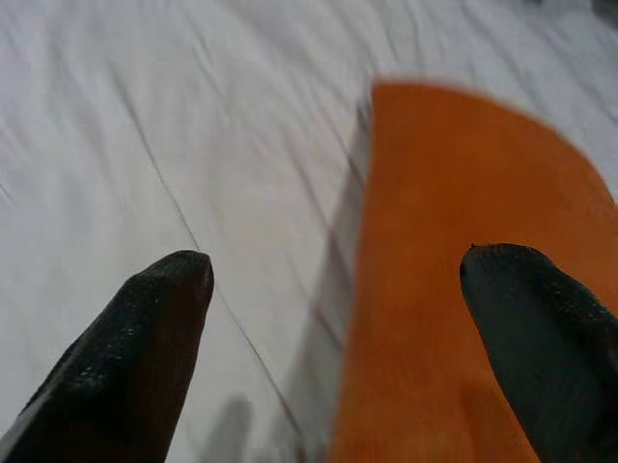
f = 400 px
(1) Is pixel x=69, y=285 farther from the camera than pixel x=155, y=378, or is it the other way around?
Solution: pixel x=69, y=285
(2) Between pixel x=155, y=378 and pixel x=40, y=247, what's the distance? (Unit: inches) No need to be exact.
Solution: 10
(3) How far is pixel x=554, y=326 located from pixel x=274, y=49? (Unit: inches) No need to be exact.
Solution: 18
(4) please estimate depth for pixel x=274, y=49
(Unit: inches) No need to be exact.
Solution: 17
